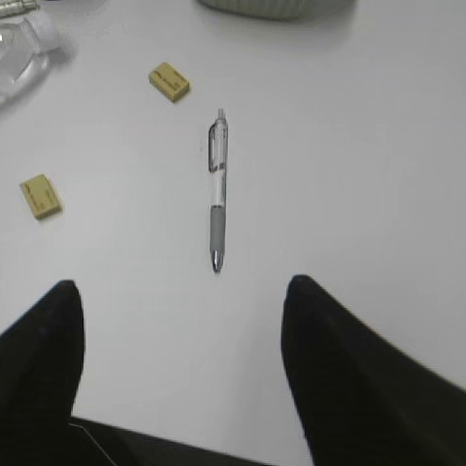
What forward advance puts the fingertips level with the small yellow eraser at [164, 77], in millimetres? ~336mm
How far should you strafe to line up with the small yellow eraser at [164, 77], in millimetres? left by 13mm
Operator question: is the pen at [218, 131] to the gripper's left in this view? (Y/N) N
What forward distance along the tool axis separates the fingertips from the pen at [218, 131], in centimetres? ~30.3cm
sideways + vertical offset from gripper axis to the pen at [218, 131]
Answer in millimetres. right by 33mm, down by 31mm
